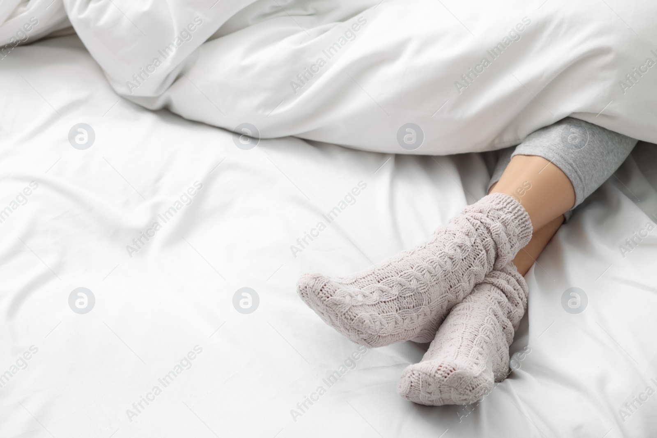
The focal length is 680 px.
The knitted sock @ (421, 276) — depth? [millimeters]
898
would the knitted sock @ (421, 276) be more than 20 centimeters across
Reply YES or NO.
NO
